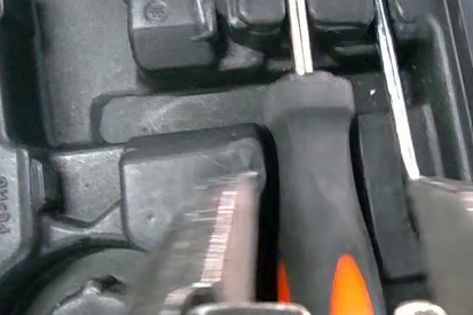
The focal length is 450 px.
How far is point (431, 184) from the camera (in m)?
0.086
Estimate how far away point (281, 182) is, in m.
0.096
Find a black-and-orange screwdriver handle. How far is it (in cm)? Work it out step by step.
Position in the image: (328, 269)
Opposite edges: (280, 220), (360, 209)
Span in pixels = sqrt((360 - 280)**2 + (220 - 209)**2) = 81 px
Actual span ~ 1.6 cm
Distance = focal length * actual span / span in pixels = 450 * 1.6 / 81 = 8.9 cm
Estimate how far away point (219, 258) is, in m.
0.060
